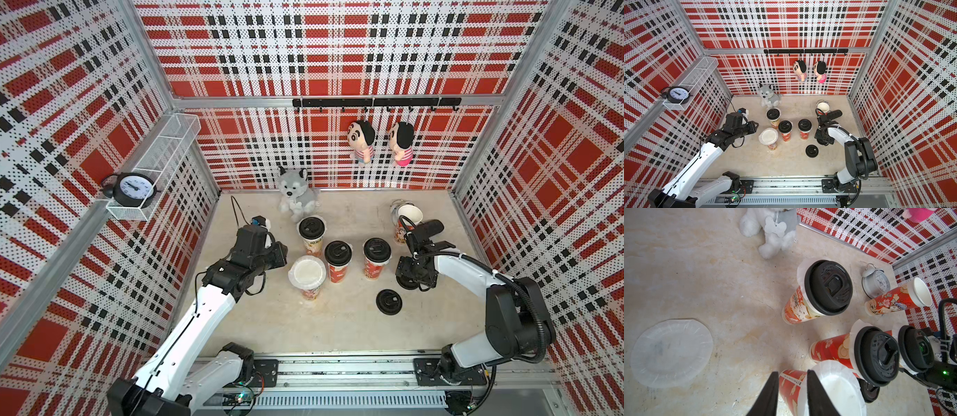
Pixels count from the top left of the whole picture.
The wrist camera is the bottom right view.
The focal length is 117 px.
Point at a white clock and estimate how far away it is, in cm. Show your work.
Pixel: (876, 281)
Edges: (862, 284), (885, 274)
Size in the image = sqrt((885 - 862)^2 + (284 - 274)^2) = 25 px
True size: about 11.3 cm
Distance from the camera = focal length * true size / size in the image = 117 * 11.3 / 25 = 52.9 cm
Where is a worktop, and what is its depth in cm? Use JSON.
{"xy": [714, 280], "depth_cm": 28.9}
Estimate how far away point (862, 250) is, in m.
0.640
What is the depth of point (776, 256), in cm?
38.2
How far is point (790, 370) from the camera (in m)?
0.280
